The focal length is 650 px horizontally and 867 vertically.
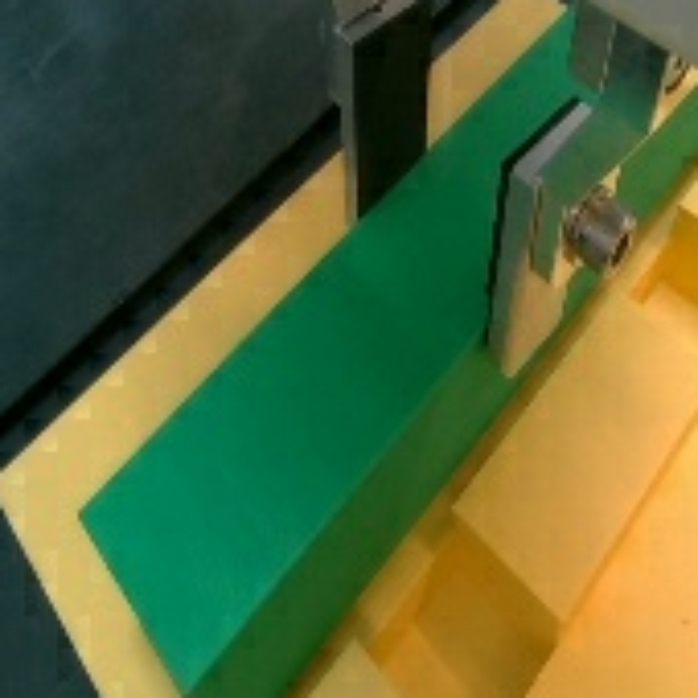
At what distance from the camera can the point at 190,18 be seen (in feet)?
0.95

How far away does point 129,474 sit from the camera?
131 millimetres

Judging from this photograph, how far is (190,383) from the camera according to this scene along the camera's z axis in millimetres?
187

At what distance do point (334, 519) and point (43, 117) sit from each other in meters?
0.21

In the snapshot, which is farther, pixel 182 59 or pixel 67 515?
pixel 182 59

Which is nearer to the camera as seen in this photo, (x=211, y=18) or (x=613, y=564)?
(x=613, y=564)

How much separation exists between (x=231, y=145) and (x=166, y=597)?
8.20 inches

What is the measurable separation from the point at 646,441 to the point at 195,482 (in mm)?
107

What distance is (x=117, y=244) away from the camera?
0.28m

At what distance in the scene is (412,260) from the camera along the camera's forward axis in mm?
145

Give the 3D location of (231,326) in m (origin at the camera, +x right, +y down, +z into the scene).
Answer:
(-0.034, -0.005, 0.195)

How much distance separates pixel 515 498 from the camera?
6.00 inches

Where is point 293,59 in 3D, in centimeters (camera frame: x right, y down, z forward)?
(-2.5, -10.2, 31.0)

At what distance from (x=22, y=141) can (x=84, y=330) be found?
0.06m

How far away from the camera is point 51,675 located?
0.688 feet

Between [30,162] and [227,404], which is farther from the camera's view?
[30,162]

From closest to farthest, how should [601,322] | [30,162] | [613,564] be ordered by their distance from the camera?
[613,564] → [601,322] → [30,162]

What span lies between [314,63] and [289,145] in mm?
33

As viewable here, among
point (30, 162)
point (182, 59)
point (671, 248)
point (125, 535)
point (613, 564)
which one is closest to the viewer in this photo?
point (125, 535)

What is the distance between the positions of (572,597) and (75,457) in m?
0.13

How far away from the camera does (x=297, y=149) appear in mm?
311

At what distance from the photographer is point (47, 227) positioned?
268mm

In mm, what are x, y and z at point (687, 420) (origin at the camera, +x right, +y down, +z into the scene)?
(85, 13, 154)
